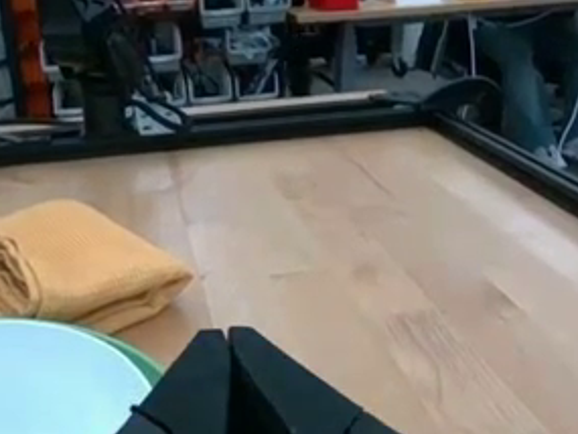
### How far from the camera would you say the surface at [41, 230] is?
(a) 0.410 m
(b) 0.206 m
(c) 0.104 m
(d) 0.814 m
a

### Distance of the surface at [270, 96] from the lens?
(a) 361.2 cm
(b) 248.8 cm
b

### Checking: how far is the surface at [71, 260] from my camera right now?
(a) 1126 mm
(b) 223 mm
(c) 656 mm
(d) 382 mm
d

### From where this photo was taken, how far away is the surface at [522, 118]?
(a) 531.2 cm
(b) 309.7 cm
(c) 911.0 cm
b

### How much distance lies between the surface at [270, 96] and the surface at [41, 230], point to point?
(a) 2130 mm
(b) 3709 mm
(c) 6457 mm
a

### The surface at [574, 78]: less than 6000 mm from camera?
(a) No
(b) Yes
b

